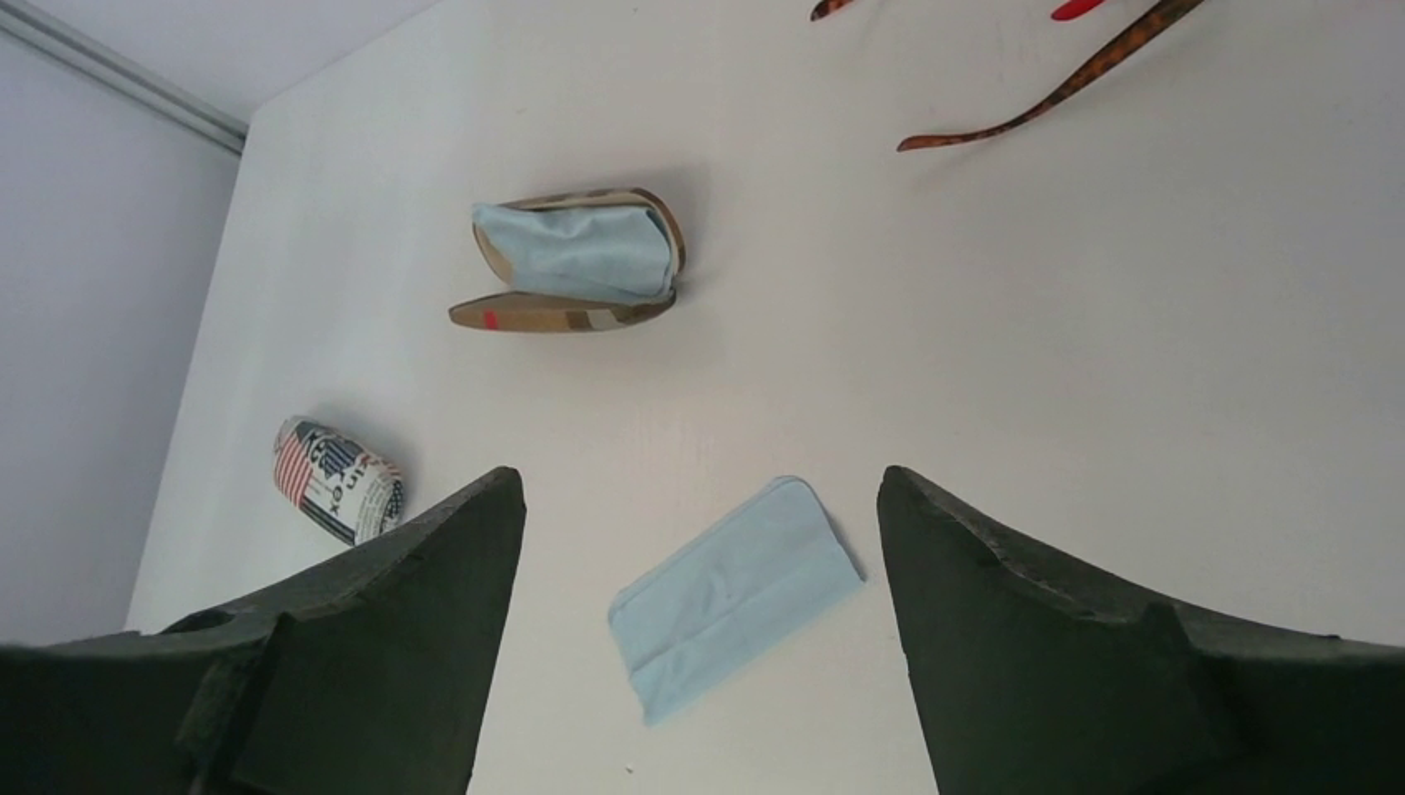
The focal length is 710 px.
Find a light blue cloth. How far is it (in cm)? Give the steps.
Position in the image: (748, 583)
Edge pixels: (687, 545), (761, 653)
Size in the image = √((761 − 687)² + (653 − 545)²) = 131 px
True size ≈ 6.7 cm
Depth = focal length × true size / size in the image = 710 × 6.7 / 131 = 36.3 cm
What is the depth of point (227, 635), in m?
0.067
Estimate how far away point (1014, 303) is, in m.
0.326
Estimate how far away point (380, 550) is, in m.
0.097
